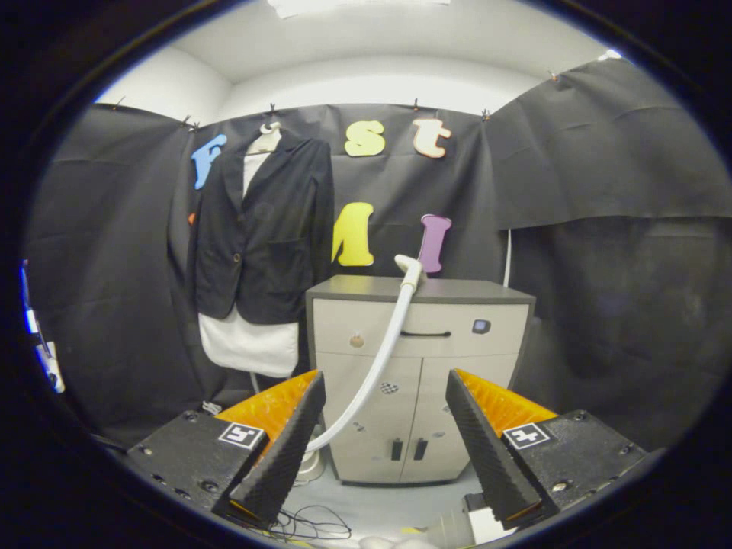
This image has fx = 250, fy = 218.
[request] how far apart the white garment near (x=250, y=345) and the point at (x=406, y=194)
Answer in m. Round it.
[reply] ~0.92m
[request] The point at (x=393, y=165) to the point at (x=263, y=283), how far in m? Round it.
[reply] Somewhere around 0.84m.
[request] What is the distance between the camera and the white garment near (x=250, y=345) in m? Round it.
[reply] The white garment near (x=250, y=345) sits about 0.62m away.
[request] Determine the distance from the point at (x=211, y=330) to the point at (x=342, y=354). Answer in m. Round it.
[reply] Roughly 0.42m in a straight line.
